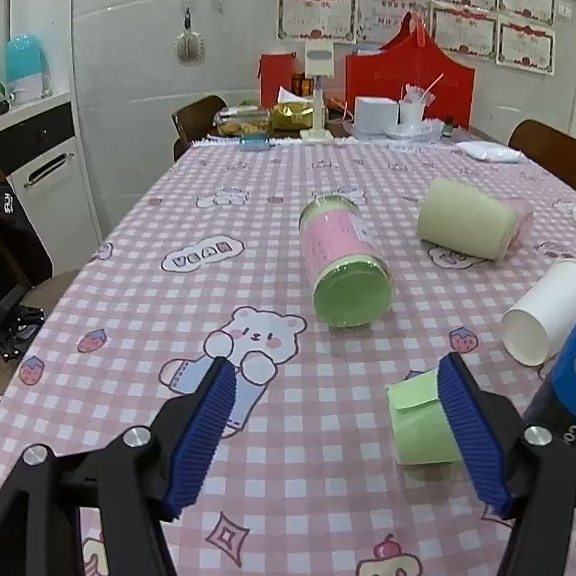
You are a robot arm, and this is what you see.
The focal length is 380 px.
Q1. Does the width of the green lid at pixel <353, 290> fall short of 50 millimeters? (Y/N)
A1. N.

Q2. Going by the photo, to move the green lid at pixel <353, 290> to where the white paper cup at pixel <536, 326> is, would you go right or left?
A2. Right.

